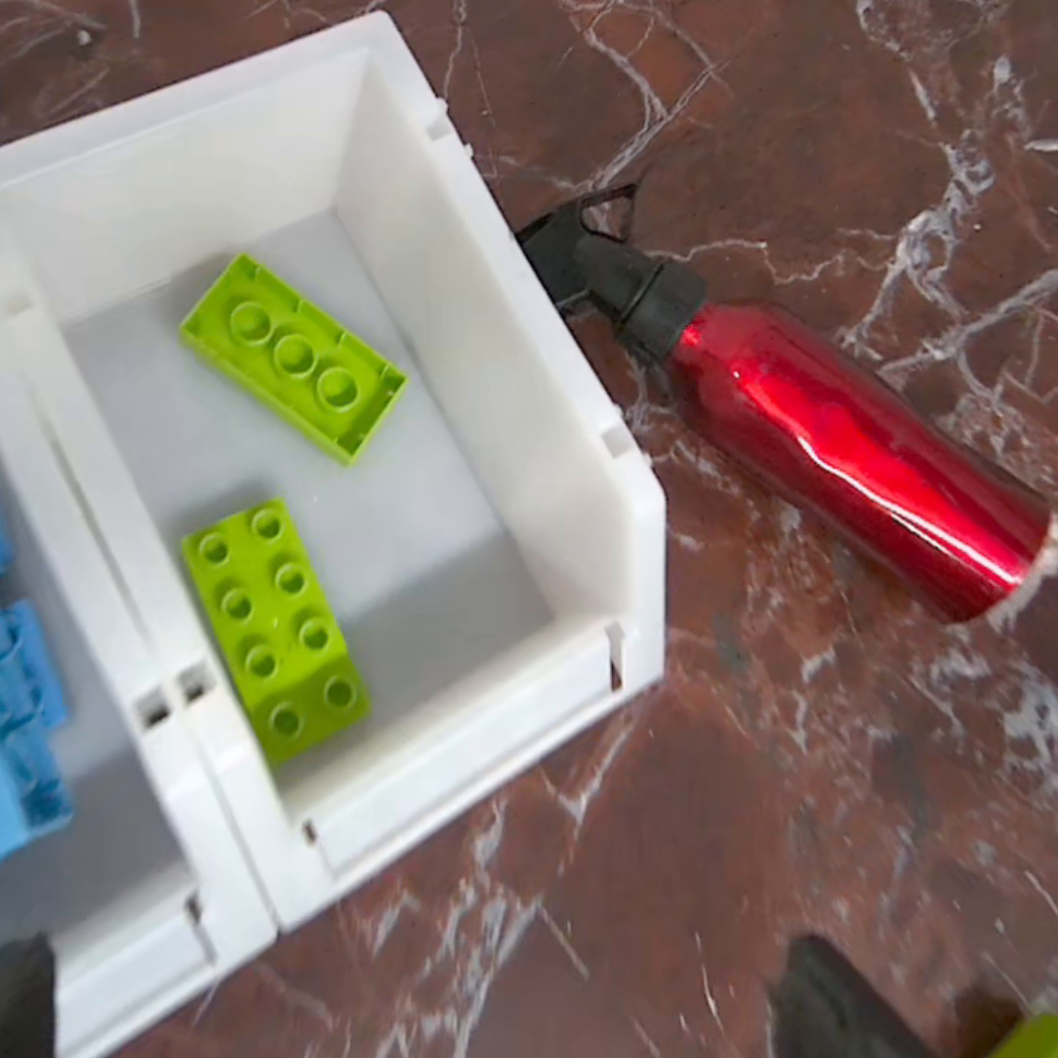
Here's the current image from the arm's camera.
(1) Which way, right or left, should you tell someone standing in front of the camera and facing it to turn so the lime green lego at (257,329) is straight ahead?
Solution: Right.
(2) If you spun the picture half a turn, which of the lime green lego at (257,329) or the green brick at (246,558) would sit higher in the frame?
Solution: The green brick.
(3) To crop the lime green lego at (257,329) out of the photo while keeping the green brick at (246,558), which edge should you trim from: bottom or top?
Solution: Top.
